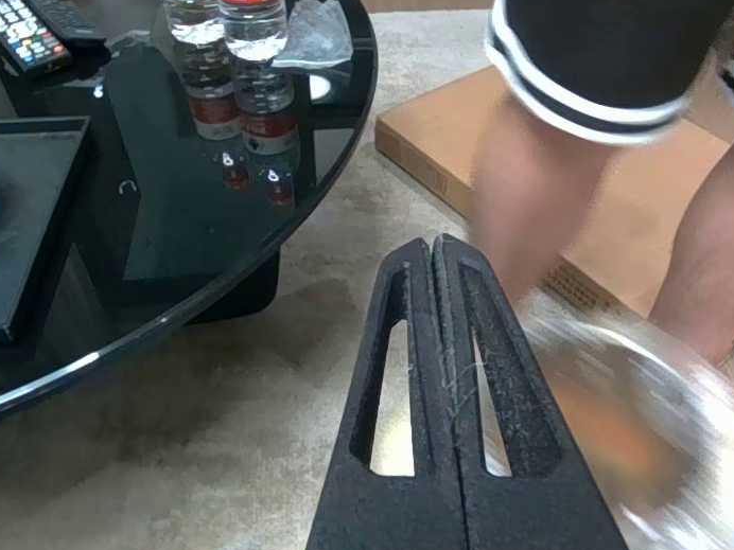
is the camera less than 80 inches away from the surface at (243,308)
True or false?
true
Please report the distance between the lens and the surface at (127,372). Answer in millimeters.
956 millimeters
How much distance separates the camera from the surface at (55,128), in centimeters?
61.3 centimeters
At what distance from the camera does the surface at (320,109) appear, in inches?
26.0 inches
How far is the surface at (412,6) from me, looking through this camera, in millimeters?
1654 millimeters
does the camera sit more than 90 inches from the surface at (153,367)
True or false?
false
